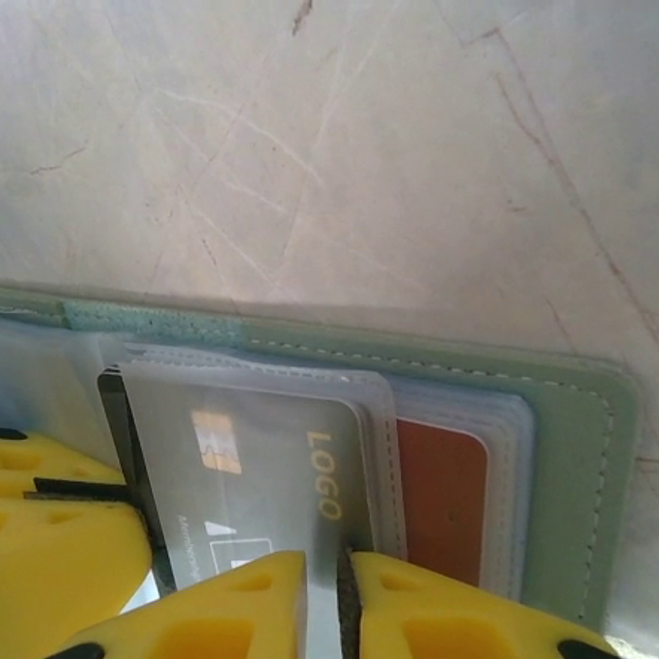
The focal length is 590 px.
- Which side of the red card located at x=442, y=500 would I tap, right or left as seen in the image, to move it closer to the grey card located at x=258, y=462? Format: JSON
- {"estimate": "right"}
- If you sort the grey card located at x=258, y=462 and the red card located at x=442, y=500 by negative x ascending, which is at index 0, the red card located at x=442, y=500 or the grey card located at x=258, y=462? Format: JSON
- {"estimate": "the red card"}
